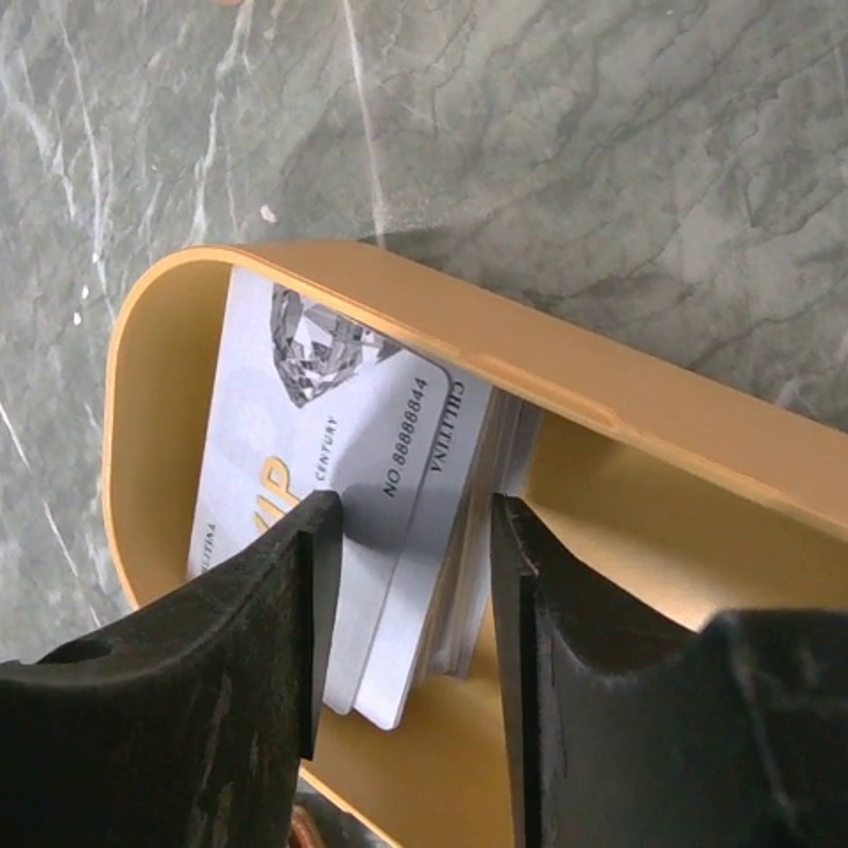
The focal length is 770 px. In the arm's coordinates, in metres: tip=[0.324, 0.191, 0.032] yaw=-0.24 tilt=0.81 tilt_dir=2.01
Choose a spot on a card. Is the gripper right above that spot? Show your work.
Card: pixel (325, 405)
Where the gripper would land: (417, 516)
Gap right in the image ~ -0.016 m
Gap up in the image ~ 0.022 m
Image right, in the arm's axes = (cos(yaw), sin(yaw)) = (cos(-0.24), sin(-0.24)) = (0.971, -0.238)
Image up, in the arm's axes = (-sin(yaw), cos(yaw)) = (0.238, 0.971)
Move = gap right * image right + gap up * image up = -0.016 * (0.971, -0.238) + 0.022 * (0.238, 0.971) = (-0.010, 0.025) m
Goal = tip + move = (0.324, 0.191) + (-0.010, 0.025) = (0.314, 0.216) m
Length of the move = sqrt((-0.010)**2 + 0.025**2) = 0.027 m
Lined up (within 0.02 m)? 0.027 >= 0.02, so no
